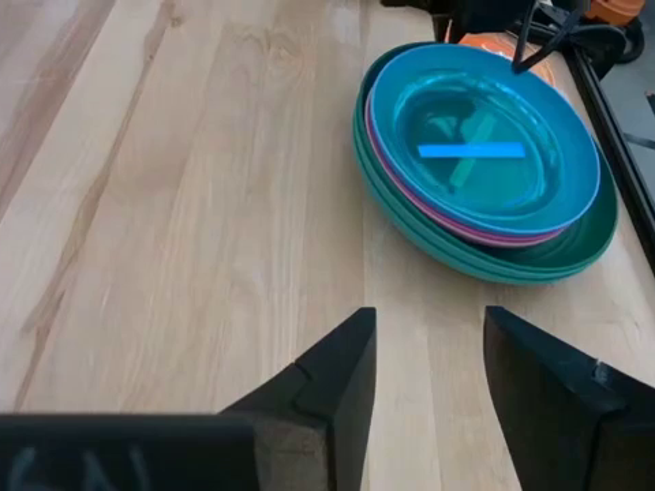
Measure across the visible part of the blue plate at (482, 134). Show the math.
Physical span ≈ 19.2 cm
Opposite edges: (375, 82), (592, 200)
Apparent span = √((592 - 375)² + (200 - 82)²) = 247 px
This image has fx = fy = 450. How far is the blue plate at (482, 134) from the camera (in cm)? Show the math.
Depth = focal length · physical span / apparent span = 450 · 19.2 / 247 = 35.0 cm
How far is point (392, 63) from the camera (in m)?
0.35
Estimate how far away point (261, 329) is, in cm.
29.3
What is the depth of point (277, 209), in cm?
34.2
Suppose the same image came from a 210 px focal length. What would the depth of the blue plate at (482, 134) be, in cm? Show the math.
Depth = focal length · physical span / apparent span = 210 · 19.2 / 247 = 16.3 cm
